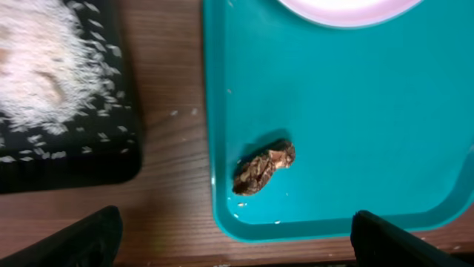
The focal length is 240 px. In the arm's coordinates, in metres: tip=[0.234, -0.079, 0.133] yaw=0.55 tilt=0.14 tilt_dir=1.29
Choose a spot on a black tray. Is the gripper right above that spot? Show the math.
Black tray: pixel (60, 167)
Going straight down, the gripper lands at: (221, 118)
Offset right in the picture ≈ -0.154 m
Offset up in the picture ≈ -0.045 m
Picture right, in the arm's axes = (cos(yaw), sin(yaw)) = (cos(0.55), sin(0.55)) = (0.853, 0.523)
Picture up, in the arm's axes = (-sin(yaw), cos(yaw)) = (-0.523, 0.853)
Move = offset right × picture right + offset up × picture up = -0.154 × (0.853, 0.523) + (-0.045) × (-0.523, 0.853) = (-0.108, -0.119) m
New position = tip + move = (0.234, -0.079) + (-0.108, -0.119) = (0.126, -0.198) m
Length of the move = √((-0.108)² + (-0.119)²) = 0.161 m
Lined up (within 0.02 m)? 0.161 ≥ 0.02, so no
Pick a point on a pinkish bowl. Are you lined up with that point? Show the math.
Pinkish bowl: pixel (335, 13)
Going straight down, the gripper lands at: (221, 118)
Offset right in the picture ≈ 0.092 m
Offset up in the picture ≈ 0.088 m
Picture right, in the arm's axes = (cos(yaw), sin(yaw)) = (cos(0.55), sin(0.55)) = (0.853, 0.523)
Picture up, in the arm's axes = (-sin(yaw), cos(yaw)) = (-0.523, 0.853)
Move = offset right × picture right + offset up × picture up = 0.092 × (0.853, 0.523) + 0.088 × (-0.523, 0.853) = (0.032, 0.123) m
New position = tip + move = (0.234, -0.079) + (0.032, 0.123) = (0.266, 0.044) m
Length of the move = √(0.032² + 0.123²) = 0.127 m
Lined up (within 0.02 m)? 0.127 ≥ 0.02, so no
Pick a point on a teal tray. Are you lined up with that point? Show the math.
Teal tray: pixel (361, 92)
Going straight down, the gripper lands at: (221, 118)
Offset right in the picture ≈ 0.133 m
Offset up in the picture ≈ 0.022 m
Picture right, in the arm's axes = (cos(yaw), sin(yaw)) = (cos(0.55), sin(0.55)) = (0.853, 0.523)
Picture up, in the arm's axes = (-sin(yaw), cos(yaw)) = (-0.523, 0.853)
Move = offset right × picture right + offset up × picture up = 0.133 × (0.853, 0.523) + 0.022 × (-0.523, 0.853) = (0.102, 0.088) m
New position = tip + move = (0.234, -0.079) + (0.102, 0.088) = (0.336, 0.009) m
Length of the move = √(0.102² + 0.088²) = 0.135 m
Lined up (within 0.02 m)? 0.135 ≥ 0.02, so no
